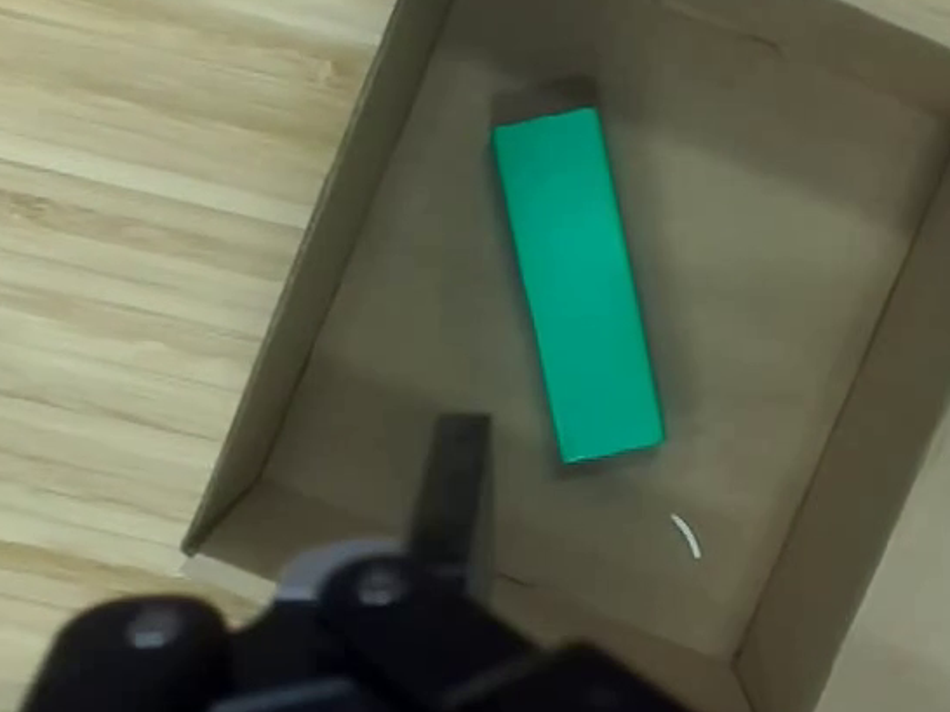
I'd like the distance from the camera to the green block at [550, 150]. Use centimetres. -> About 32.6 cm.
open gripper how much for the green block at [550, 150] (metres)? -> About 0.028 m.
